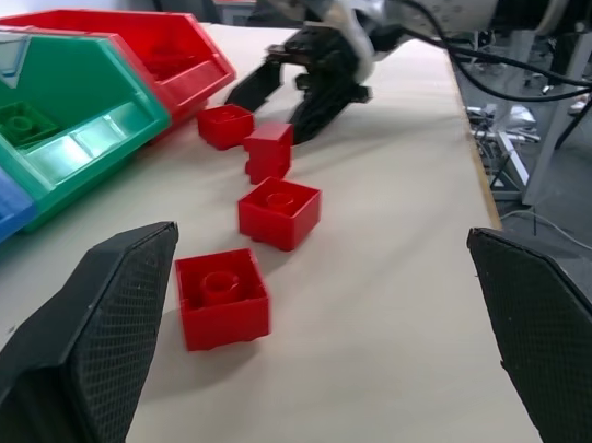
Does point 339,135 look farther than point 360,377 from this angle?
Yes

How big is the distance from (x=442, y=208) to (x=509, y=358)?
0.545ft

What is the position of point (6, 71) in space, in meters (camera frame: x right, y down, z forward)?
(-0.192, -0.099, 0.277)

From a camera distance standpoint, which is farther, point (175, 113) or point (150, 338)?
point (175, 113)

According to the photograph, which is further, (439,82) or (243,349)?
(439,82)

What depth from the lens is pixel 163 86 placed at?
0.292 m

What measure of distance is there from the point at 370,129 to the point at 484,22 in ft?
0.391

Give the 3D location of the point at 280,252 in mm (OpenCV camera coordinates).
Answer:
(-8, 15, 208)

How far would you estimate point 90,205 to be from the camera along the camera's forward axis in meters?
0.242

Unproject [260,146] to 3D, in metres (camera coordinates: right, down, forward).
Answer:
(-0.021, -0.045, 0.256)

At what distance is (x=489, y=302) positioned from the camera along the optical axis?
3.71 inches

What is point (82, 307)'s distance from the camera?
63 millimetres

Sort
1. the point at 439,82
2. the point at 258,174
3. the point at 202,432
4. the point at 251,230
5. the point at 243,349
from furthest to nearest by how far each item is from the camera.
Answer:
the point at 439,82 > the point at 258,174 > the point at 251,230 > the point at 243,349 > the point at 202,432

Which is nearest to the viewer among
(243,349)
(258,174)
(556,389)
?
(556,389)

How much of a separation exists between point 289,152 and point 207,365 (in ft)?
0.518

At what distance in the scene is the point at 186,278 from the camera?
16.3 cm

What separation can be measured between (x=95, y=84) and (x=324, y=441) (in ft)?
0.823

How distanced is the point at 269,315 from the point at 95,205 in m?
0.144

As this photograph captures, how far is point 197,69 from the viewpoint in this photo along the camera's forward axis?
0.335m

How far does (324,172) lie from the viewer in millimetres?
279

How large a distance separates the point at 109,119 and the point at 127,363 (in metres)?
0.207

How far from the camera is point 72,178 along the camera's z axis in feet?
0.679

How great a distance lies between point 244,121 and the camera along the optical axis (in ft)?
1.013
